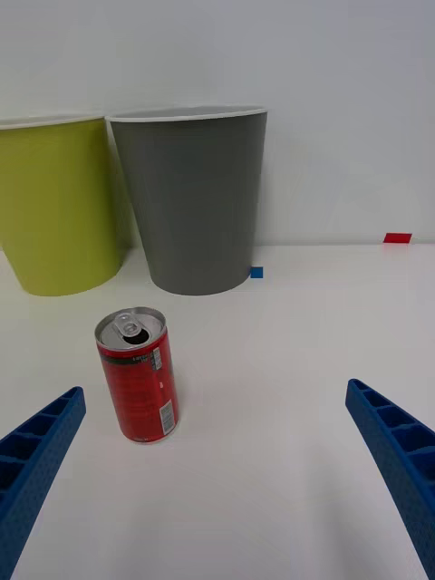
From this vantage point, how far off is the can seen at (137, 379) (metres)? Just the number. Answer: 0.254
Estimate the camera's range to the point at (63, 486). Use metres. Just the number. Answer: 0.263
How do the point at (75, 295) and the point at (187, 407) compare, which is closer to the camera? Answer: point at (187, 407)
